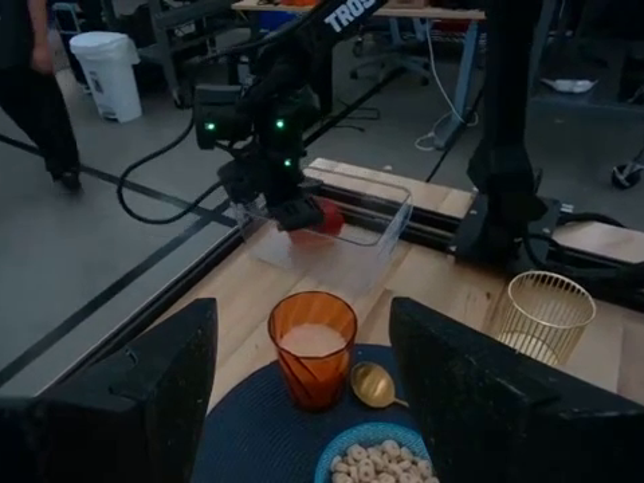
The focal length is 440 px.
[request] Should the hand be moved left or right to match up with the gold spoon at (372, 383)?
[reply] Right
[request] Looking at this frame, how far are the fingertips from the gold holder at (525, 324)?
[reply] 16.5 inches
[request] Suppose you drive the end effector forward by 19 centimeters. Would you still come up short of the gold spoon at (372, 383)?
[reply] Yep
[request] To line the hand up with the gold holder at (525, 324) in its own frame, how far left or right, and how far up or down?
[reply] Right: 9.7 inches, then down: 6.7 inches
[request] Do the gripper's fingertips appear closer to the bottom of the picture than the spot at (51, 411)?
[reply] Nope
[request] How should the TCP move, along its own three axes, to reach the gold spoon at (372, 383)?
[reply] Right: 3.9 inches, then down: 10.0 inches, then forward: 12.0 inches
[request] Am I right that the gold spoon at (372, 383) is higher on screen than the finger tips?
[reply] Nope
